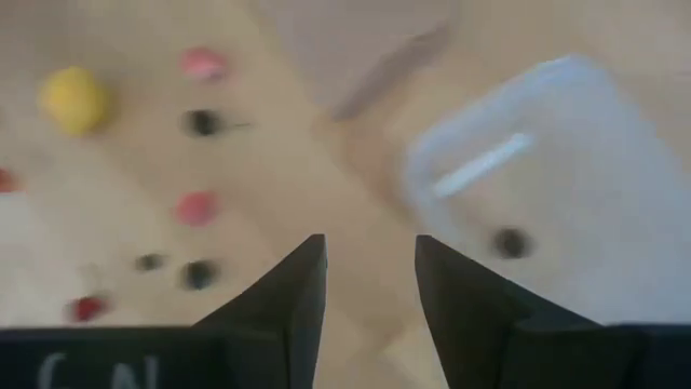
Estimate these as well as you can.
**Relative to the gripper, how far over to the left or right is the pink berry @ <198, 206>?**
5.6 in left.

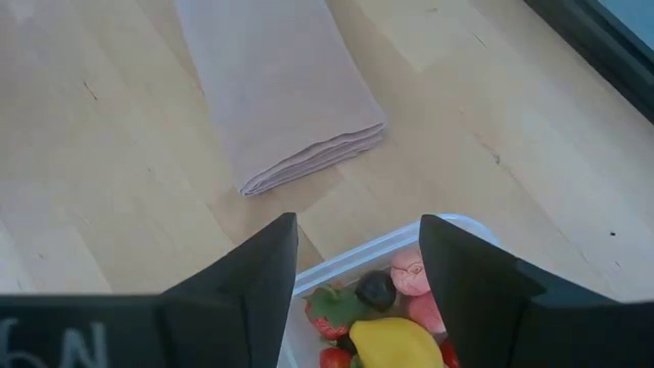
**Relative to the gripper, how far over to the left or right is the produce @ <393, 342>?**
1.0 in right.

